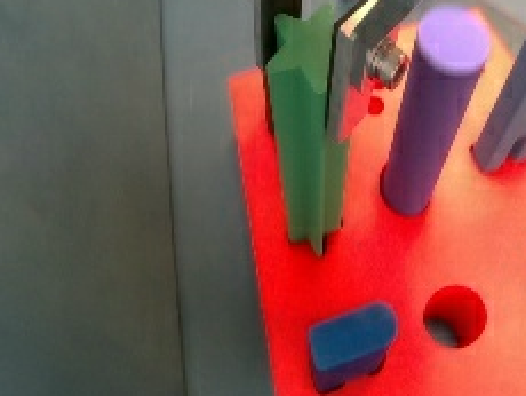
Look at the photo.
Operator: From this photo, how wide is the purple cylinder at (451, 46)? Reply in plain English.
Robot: Just about 2.8 centimeters.
